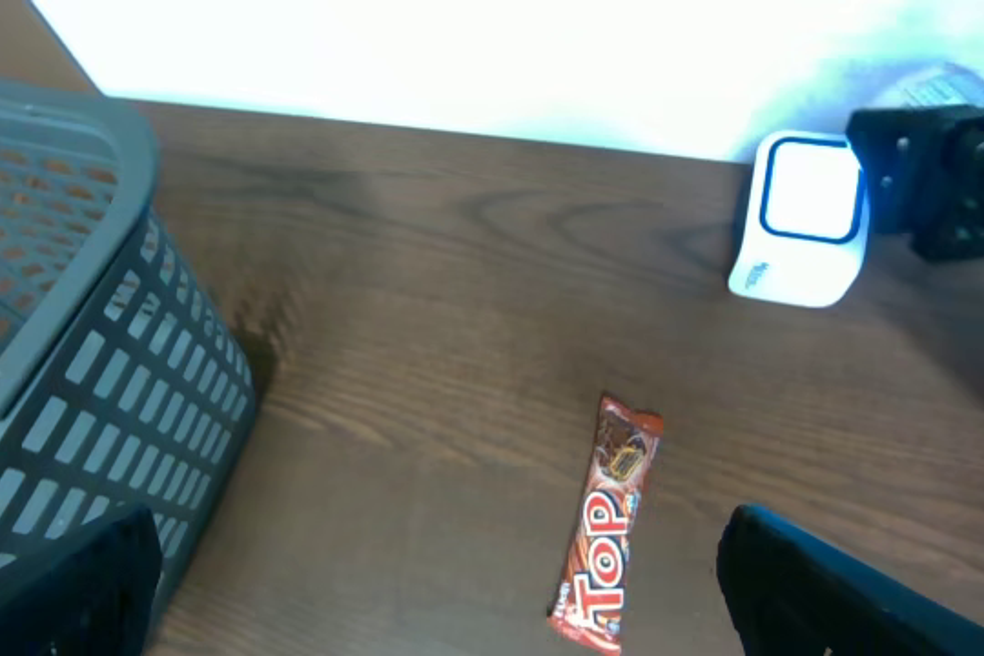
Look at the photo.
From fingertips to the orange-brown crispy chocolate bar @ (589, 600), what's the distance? Measured at the fingertips, my distance to the orange-brown crispy chocolate bar @ (589, 600) is 37.7 centimetres.
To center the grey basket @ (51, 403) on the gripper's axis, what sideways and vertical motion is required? To line the gripper up with the grey basket @ (51, 403) in its own frame, it should move 18.0 centimetres left and 8.2 centimetres down.
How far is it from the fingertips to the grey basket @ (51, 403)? From the end effector fingertips to the grey basket @ (51, 403) it is 25.6 centimetres.
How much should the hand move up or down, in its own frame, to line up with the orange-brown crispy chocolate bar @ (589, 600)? The up/down offset of the orange-brown crispy chocolate bar @ (589, 600) from the tool axis, in the gripper frame, is 28.5 centimetres down.
